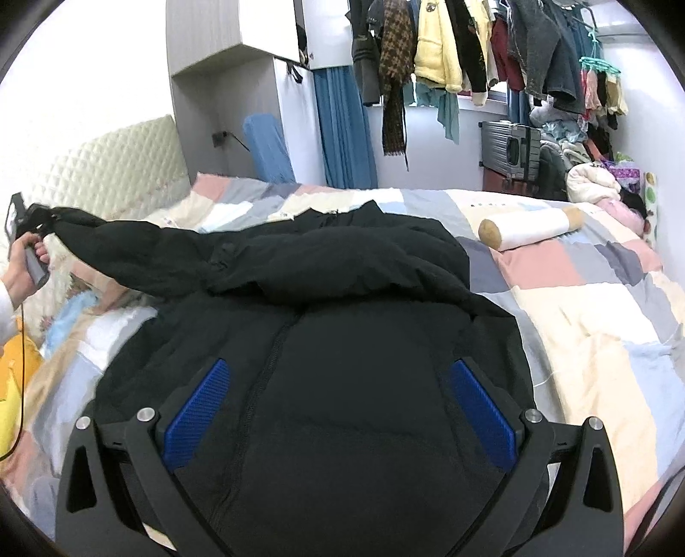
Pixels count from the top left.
**Question:** quick q: the surface at (x=201, y=156) farther from cam than the surface at (x=562, y=283)?
**Answer:** Yes

**Question:** Which of the surface at (x=199, y=102) and the surface at (x=534, y=212) is at the greater distance from the camera?
**Answer:** surface at (x=199, y=102)

**Question:** Is the surface at (x=433, y=221) less than 30 cm away from where the picture was taken?
**Answer:** No

**Question:** Next, the distance between the surface at (x=199, y=102) and the surface at (x=562, y=283). (in centimeters) Leave out the unit.
**Answer:** 178.6

**Question:** What's the camera depth reading for the surface at (x=509, y=154)? (in centimeters) Leave out the unit.
**Answer:** 138.3

**Question:** Checking: how far is the surface at (x=421, y=101) from the surface at (x=509, y=154)? (in centimeters) Leave out the unit.
**Answer:** 71.9

**Question:** Tell me if the surface at (x=421, y=101) is nearer to the camera than 220 cm.
**Answer:** Yes

